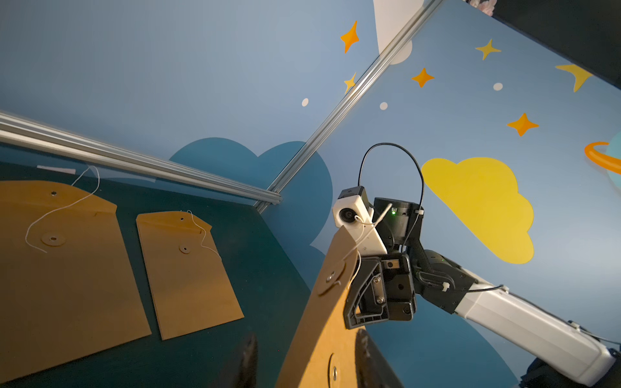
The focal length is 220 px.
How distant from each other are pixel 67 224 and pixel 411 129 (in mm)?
827

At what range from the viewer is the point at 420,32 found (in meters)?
0.694

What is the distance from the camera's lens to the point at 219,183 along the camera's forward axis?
62.6cm

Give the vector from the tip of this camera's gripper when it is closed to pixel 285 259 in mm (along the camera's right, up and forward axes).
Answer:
(-73, -107, 653)

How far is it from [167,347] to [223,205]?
0.421 meters

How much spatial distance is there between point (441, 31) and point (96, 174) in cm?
98.0

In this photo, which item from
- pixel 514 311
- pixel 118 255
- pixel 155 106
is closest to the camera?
pixel 514 311

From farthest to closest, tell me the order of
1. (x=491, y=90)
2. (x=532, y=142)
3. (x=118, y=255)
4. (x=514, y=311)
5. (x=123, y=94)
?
1. (x=491, y=90)
2. (x=532, y=142)
3. (x=123, y=94)
4. (x=118, y=255)
5. (x=514, y=311)

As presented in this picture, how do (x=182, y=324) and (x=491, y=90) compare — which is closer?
(x=182, y=324)

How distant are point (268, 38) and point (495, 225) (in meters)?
0.715

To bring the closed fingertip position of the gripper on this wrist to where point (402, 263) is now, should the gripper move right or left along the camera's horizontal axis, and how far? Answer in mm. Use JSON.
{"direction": "right", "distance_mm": 111}

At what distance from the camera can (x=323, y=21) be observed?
0.507m

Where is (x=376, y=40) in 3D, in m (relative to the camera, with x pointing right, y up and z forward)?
(0.211, 0.480, 0.653)

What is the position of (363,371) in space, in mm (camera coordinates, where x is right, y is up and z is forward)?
(20, -53, 77)

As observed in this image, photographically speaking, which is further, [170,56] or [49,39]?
[170,56]

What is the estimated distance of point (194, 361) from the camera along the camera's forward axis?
0.341 m

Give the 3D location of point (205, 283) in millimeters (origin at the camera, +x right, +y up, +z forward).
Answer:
(-207, -140, 447)

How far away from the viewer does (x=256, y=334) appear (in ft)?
1.510

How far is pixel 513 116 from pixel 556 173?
0.168 meters

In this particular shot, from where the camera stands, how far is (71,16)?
288mm

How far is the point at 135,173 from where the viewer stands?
475 mm

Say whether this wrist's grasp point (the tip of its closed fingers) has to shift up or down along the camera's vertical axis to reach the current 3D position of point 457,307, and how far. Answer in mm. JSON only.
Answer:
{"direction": "down", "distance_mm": 70}

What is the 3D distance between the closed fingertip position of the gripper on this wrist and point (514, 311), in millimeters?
340

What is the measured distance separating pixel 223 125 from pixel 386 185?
51.2cm

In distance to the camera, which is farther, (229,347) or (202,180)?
(202,180)

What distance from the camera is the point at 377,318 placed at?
221 millimetres

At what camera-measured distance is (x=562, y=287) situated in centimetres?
52.6
